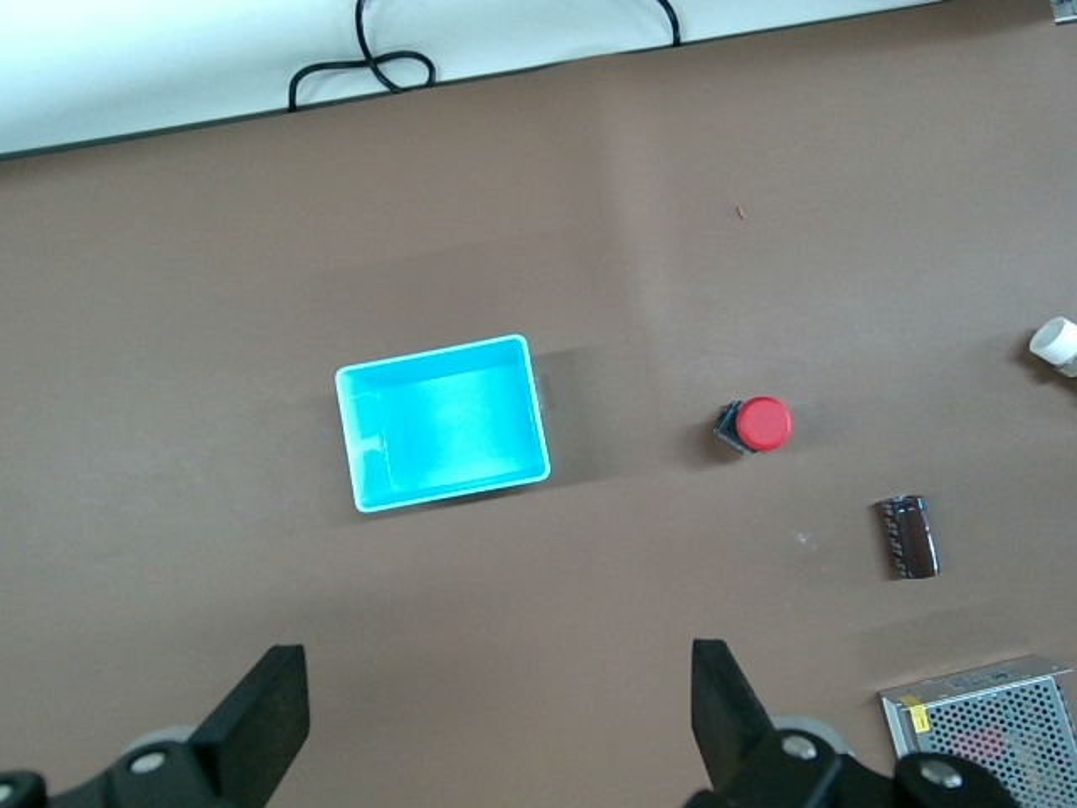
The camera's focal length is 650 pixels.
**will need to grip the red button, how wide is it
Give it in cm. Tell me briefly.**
4.0 centimeters or so.

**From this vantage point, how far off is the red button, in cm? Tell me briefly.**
Somewhere near 46.2 centimeters.

